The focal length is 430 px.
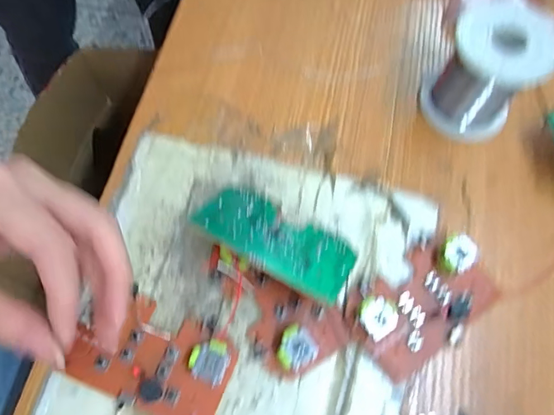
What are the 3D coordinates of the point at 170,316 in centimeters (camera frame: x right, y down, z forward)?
(-6.3, 6.4, 24.9)

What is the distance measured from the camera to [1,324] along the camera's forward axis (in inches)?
6.71

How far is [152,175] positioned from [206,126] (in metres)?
0.051

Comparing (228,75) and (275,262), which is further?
(228,75)

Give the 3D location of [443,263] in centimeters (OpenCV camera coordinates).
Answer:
(10.0, 3.4, 26.2)

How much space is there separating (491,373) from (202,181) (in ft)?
0.686

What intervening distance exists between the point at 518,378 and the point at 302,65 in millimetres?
247

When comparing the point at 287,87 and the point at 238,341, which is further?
the point at 287,87

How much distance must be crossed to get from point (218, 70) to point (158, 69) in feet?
0.144

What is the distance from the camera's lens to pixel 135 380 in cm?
22.8

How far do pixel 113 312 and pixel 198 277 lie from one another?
0.075 m

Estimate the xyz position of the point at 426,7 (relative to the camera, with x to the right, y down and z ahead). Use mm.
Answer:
(120, -161, 361)

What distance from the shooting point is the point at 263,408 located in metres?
0.232

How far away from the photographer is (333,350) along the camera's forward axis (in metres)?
0.243

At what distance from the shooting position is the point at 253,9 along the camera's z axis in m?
0.342

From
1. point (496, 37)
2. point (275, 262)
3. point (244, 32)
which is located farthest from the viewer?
point (244, 32)

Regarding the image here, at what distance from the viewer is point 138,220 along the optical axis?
0.887 ft

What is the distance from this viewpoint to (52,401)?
22.7cm

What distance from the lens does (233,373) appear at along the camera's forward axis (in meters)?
0.238

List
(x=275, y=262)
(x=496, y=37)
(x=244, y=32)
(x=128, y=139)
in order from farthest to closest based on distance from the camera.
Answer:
(x=244, y=32) > (x=128, y=139) > (x=496, y=37) > (x=275, y=262)

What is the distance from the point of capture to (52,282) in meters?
0.170

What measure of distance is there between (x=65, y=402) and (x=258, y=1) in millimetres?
310

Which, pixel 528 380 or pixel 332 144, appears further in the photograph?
pixel 332 144
